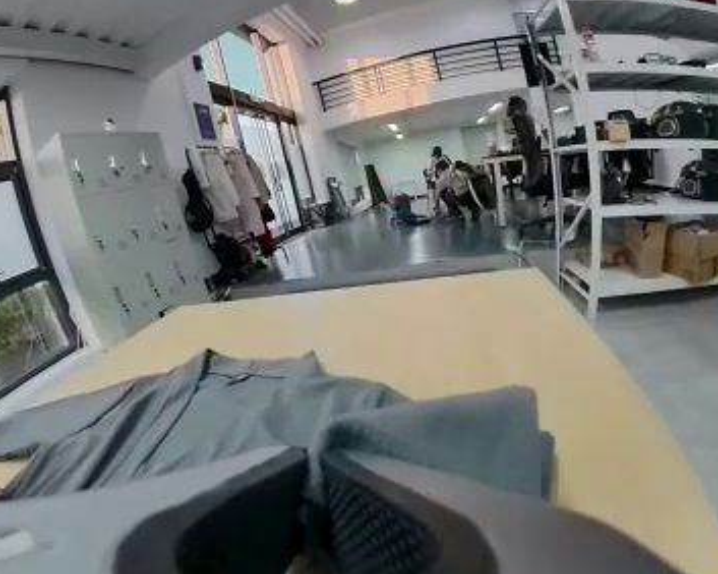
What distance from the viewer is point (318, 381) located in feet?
1.168

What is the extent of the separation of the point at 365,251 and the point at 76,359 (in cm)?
293.5

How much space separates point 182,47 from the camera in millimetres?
2116

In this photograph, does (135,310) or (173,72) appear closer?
(135,310)

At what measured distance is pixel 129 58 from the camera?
6.693 feet

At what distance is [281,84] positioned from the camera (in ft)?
19.134

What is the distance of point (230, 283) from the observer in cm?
313.0

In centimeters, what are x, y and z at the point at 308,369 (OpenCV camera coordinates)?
(-6.5, 10.7, 38.4)

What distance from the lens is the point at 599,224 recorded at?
1.527m

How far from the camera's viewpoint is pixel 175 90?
2.761 m

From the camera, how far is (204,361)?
45.0 centimetres

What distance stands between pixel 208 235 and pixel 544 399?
333.8cm

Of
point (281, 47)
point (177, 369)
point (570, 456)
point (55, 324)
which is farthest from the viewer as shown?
point (281, 47)

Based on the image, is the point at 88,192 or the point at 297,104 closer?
the point at 88,192

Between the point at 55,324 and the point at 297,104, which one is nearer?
the point at 55,324

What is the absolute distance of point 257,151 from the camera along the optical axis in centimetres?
482.2

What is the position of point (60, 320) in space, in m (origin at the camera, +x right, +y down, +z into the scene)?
(-2.358, 0.245, 1.755)

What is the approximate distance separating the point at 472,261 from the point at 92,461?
8.374 ft

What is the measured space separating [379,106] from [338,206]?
7.803ft

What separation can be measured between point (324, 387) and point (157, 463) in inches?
7.99

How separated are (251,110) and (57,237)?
421.8 centimetres

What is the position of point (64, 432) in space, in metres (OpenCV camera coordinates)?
(-0.434, 0.217, 0.304)

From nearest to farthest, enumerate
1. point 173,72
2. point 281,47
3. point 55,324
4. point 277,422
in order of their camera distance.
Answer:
1. point 277,422
2. point 55,324
3. point 173,72
4. point 281,47
